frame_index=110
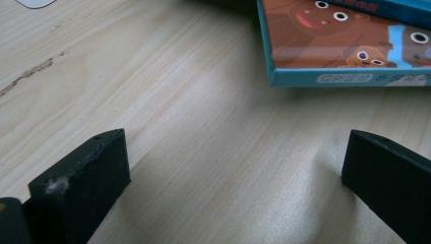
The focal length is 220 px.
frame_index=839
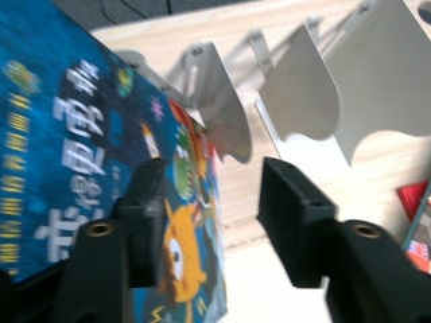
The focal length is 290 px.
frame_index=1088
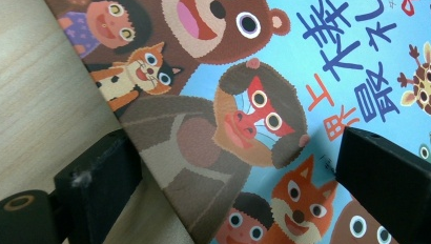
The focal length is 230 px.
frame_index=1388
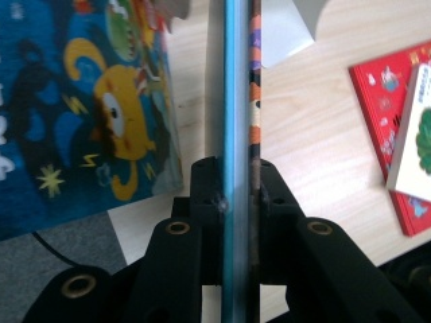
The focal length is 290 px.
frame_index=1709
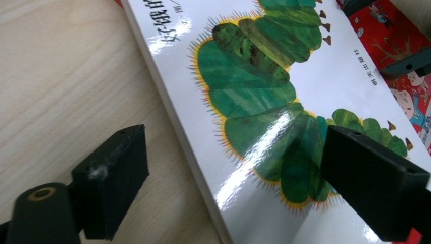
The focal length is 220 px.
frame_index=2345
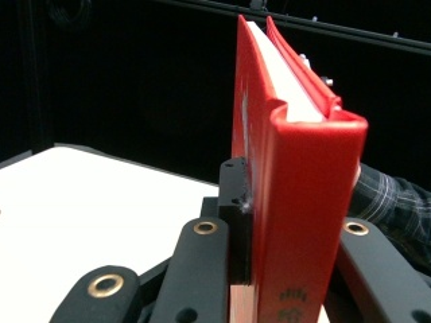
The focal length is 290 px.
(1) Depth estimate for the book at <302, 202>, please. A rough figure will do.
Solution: ~5 centimetres.
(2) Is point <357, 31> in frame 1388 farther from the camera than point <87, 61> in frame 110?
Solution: Yep.
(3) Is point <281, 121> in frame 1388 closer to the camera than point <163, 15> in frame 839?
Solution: Yep.
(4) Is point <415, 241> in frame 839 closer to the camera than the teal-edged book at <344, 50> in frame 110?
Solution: Nope.
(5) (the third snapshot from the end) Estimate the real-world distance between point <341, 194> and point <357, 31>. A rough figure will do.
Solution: ~23 centimetres.
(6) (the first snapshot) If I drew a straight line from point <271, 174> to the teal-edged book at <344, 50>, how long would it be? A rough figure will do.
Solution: ~6 centimetres.
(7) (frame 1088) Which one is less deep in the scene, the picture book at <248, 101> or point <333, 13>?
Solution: The picture book at <248, 101>.
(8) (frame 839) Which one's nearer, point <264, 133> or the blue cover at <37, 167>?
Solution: The blue cover at <37, 167>.
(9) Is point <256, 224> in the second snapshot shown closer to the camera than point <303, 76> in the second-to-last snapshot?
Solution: Nope.
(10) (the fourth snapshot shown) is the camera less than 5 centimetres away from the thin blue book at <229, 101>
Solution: Nope.
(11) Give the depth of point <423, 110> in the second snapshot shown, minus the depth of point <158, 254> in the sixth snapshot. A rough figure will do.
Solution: -12 centimetres.
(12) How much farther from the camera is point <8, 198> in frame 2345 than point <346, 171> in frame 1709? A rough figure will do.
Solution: 39 centimetres.
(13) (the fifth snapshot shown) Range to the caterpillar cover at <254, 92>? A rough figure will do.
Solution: ~9 centimetres.
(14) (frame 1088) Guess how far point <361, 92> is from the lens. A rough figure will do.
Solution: ~12 centimetres.
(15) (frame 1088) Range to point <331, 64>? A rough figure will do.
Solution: ~11 centimetres.
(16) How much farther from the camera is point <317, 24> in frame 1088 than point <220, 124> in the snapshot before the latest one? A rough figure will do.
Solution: 3 centimetres.
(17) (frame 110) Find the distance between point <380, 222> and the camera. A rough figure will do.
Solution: ~9 centimetres.
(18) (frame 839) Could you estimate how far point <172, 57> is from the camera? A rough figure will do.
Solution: ~42 centimetres.
